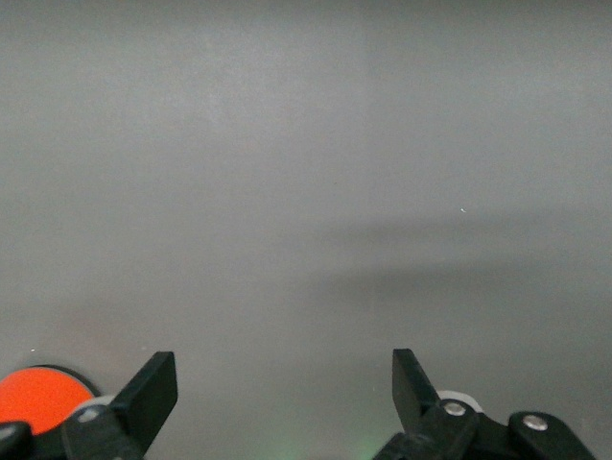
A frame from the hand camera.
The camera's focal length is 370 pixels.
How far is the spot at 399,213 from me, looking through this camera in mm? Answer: 549 mm
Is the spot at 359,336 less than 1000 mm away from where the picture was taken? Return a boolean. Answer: true
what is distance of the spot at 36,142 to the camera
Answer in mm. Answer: 534 mm
